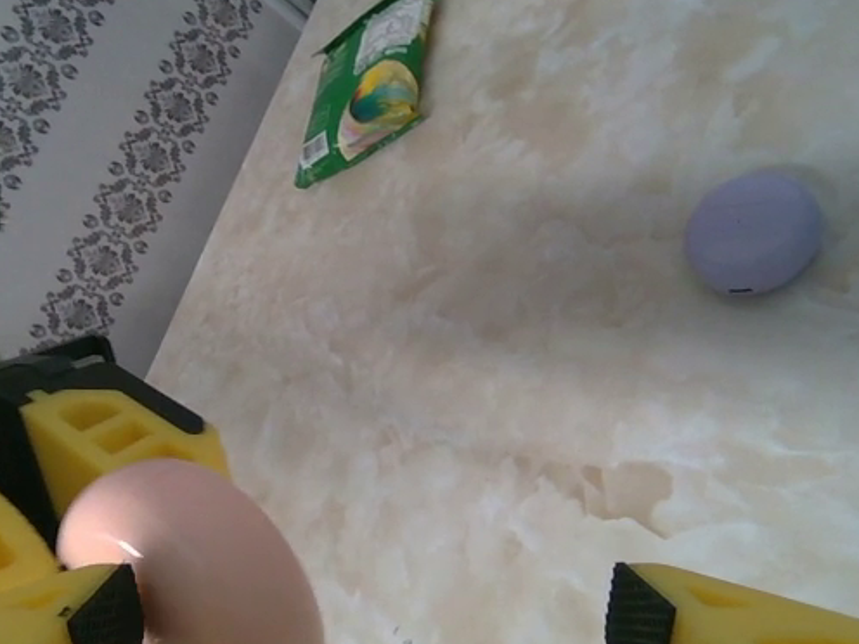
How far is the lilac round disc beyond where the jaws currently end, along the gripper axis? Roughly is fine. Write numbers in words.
One hundred seventy-eight millimetres
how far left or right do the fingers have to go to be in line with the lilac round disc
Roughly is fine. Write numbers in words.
Right by one hundred forty-four millimetres
